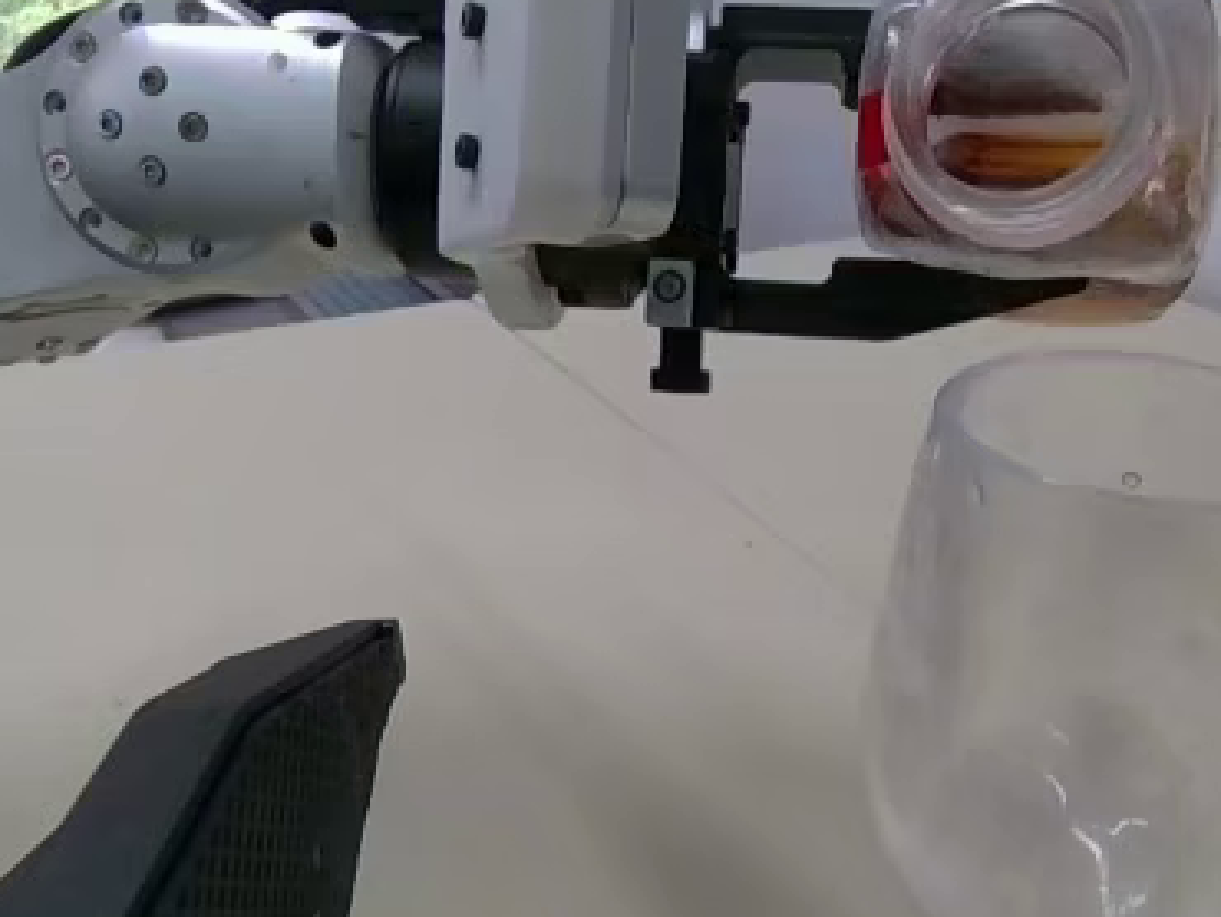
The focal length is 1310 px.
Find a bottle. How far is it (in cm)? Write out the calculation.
Position in the image: (1037, 94)
Edge pixels: (863, 98), (1219, 169)
Size in pixels = √((1219 − 863)² + (169 − 98)²) = 363 px
True size ≈ 5.5 cm
Depth = focal length × true size / size in pixels = 1310 × 5.5 / 363 = 19.8 cm
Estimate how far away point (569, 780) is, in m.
0.372
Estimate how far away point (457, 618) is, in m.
0.449
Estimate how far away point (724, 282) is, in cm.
24.9
